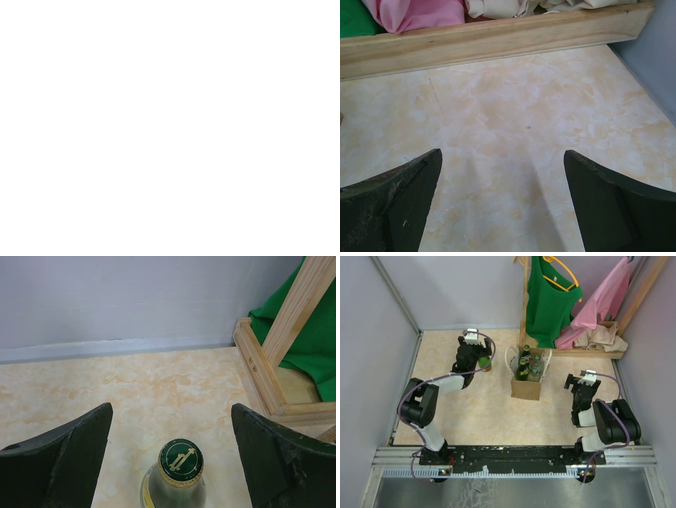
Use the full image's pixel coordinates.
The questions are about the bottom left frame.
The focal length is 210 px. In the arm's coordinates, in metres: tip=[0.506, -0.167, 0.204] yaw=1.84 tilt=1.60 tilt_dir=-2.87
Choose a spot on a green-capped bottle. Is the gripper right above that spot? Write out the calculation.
Green-capped bottle: pixel (180, 458)
Going straight down, the gripper lands at: (167, 481)
Error right in the picture ~ 0.005 m
Error up in the picture ~ -0.040 m (as if seen from straight overhead; perspective puts the point's pixel above the landing spot)
Picture right, in the arm's axes = (cos(yaw), sin(yaw)) = (cos(1.84), sin(1.84)) = (-0.266, 0.964)
Picture up, in the arm's axes = (-sin(yaw), cos(yaw)) = (-0.964, -0.266)
Move = error right * picture right + error up * picture up = 0.005 * (-0.266, 0.964) + (-0.040) * (-0.964, -0.266) = (0.037, 0.015) m
Target = tip + move = (0.506, -0.167) + (0.037, 0.015) = (0.543, -0.152) m
Length of the move = sqrt(0.037**2 + 0.015**2) = 0.040 m
Lined up (within 0.02 m)? 0.040 >= 0.02, so no
